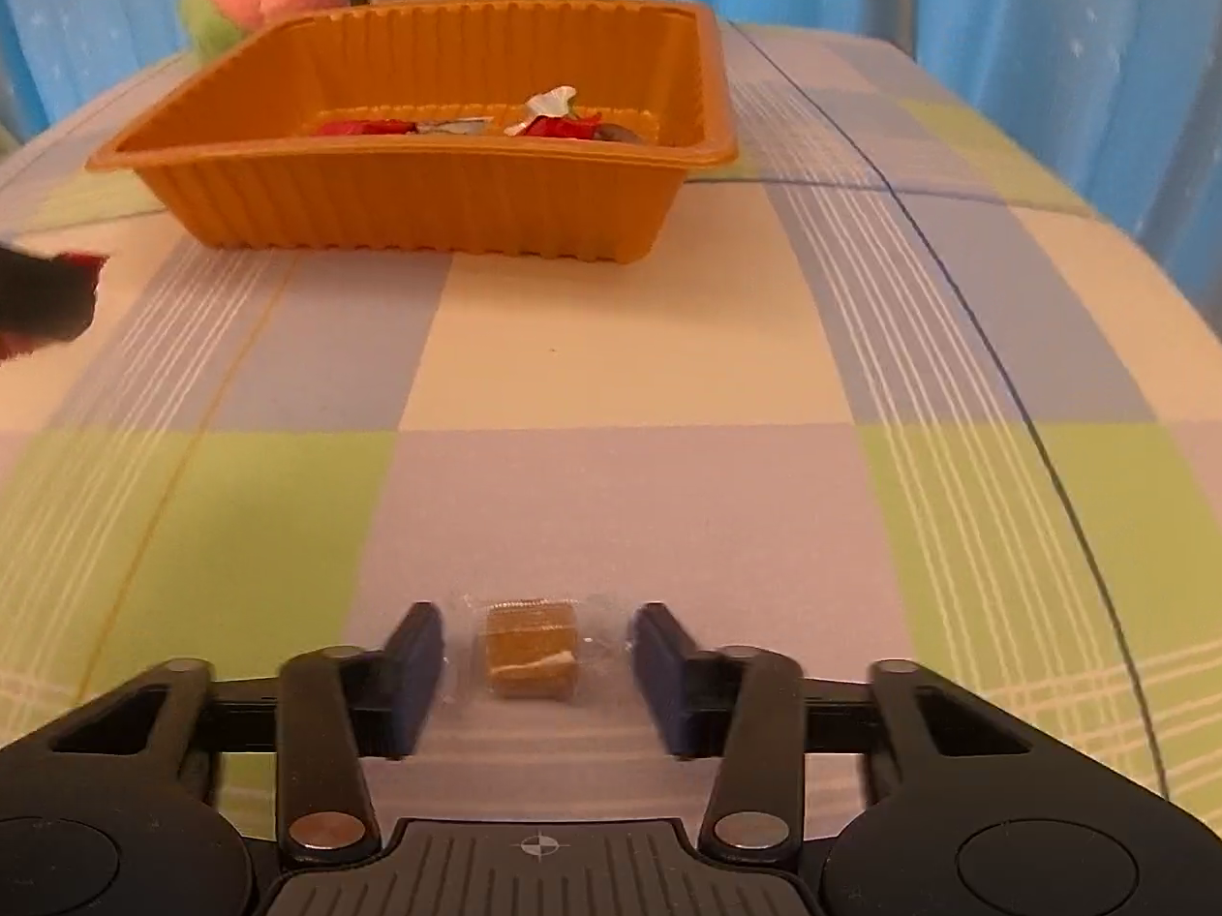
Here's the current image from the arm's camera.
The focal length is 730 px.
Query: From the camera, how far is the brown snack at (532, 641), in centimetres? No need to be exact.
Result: The brown snack at (532, 641) sits about 16 cm away.
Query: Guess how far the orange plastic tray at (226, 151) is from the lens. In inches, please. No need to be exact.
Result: The orange plastic tray at (226, 151) sits about 10 in away.
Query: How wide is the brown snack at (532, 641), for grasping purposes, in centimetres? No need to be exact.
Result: Somewhere near 2 cm.
